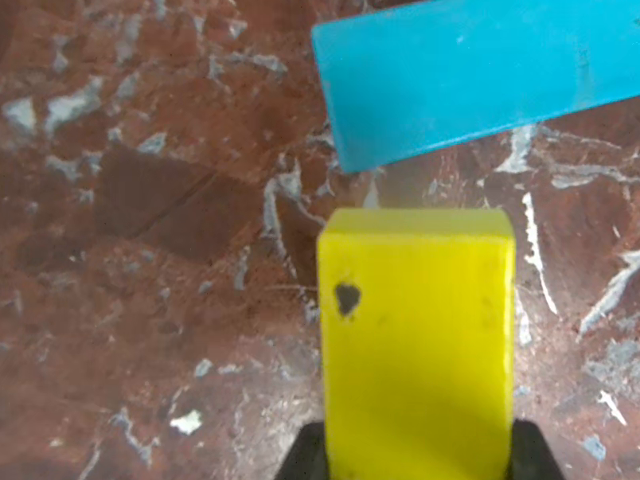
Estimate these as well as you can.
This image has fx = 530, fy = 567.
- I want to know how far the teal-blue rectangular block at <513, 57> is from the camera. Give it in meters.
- 0.106m.
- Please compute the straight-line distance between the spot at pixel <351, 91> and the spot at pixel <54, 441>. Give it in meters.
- 0.099m.
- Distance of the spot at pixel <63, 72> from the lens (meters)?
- 0.119m.
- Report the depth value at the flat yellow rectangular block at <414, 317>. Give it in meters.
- 0.080m.
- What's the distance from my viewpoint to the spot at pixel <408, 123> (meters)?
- 0.109m.
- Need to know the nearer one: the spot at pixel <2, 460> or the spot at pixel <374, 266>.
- The spot at pixel <374, 266>.
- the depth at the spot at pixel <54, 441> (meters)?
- 0.140m.
